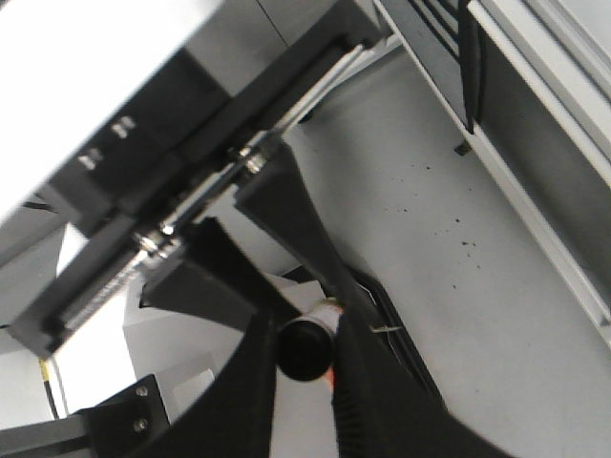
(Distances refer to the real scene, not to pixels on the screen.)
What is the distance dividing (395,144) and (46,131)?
1142 millimetres

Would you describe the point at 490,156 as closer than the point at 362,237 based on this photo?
Yes

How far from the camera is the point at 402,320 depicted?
1068 millimetres

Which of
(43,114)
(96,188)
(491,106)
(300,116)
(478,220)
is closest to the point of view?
(43,114)

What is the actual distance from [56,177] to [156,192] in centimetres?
3.3

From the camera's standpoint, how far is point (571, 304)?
956 millimetres

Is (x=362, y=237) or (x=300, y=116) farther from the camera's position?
(x=362, y=237)

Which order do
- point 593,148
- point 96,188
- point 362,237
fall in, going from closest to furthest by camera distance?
point 96,188, point 593,148, point 362,237

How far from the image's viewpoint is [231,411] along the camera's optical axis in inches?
2.84

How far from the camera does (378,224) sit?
1.14 meters

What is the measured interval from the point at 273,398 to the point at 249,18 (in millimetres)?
1071

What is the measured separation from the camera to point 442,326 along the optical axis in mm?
1035

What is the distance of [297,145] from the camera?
1.27 meters

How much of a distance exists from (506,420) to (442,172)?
54.9 cm

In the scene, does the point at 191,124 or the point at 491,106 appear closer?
the point at 191,124

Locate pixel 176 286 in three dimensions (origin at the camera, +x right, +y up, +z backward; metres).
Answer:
(-0.042, -0.021, -0.147)

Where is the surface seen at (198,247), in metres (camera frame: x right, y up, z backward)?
(-0.035, -0.009, -0.147)

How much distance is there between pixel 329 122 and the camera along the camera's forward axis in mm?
1255

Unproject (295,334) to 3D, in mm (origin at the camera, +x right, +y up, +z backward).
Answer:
(-3, -27, -110)

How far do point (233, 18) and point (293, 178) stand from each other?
38.76 inches

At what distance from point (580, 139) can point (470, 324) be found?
73.8 cm

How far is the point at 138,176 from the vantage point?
135 mm

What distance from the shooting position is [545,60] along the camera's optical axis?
1.054 ft
